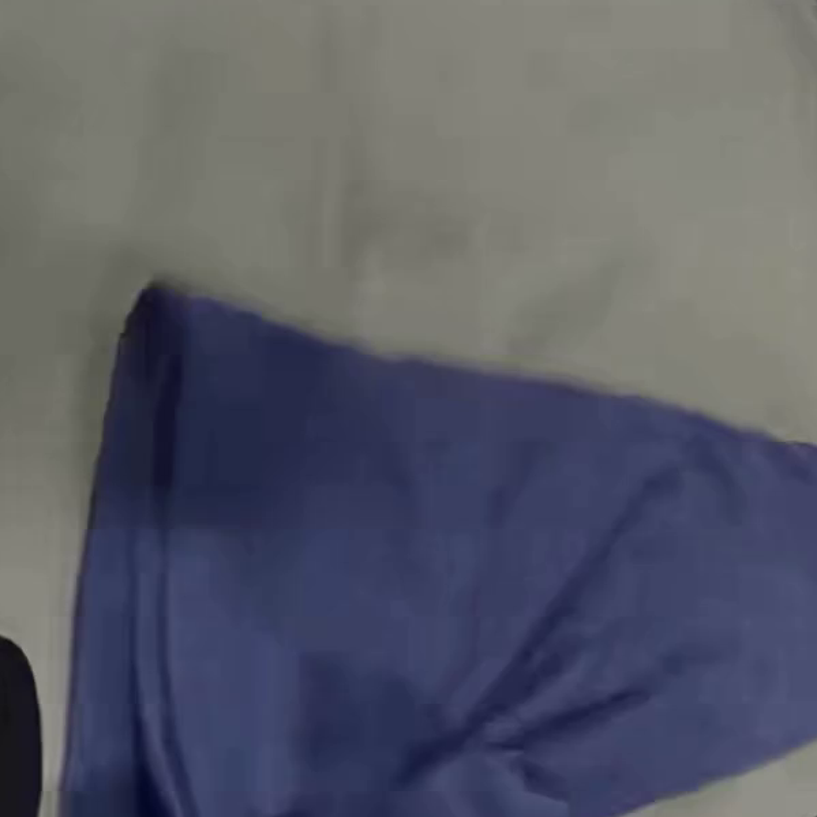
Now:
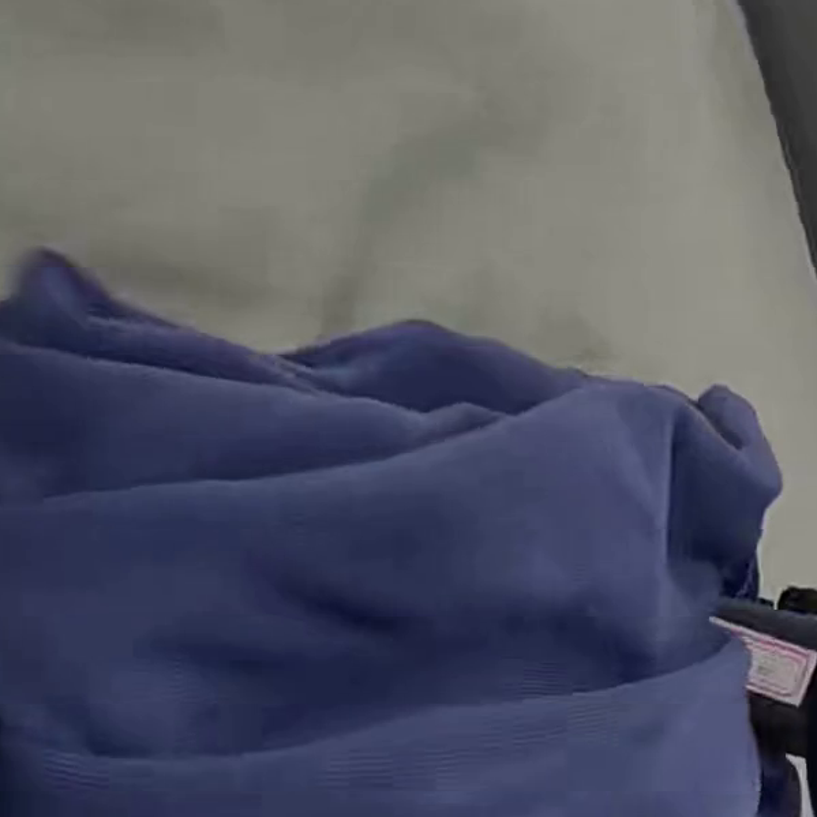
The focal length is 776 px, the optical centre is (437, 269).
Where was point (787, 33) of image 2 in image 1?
out of view
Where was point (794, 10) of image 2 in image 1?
out of view
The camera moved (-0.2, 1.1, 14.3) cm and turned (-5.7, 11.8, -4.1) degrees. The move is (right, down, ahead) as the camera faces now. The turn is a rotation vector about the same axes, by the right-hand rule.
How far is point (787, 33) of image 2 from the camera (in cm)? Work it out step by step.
In image 1: out of view, so can't triangulate
Depth ≈ 117.9 cm
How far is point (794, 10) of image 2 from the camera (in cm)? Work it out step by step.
In image 1: out of view, so can't triangulate
Depth ≈ 118.4 cm
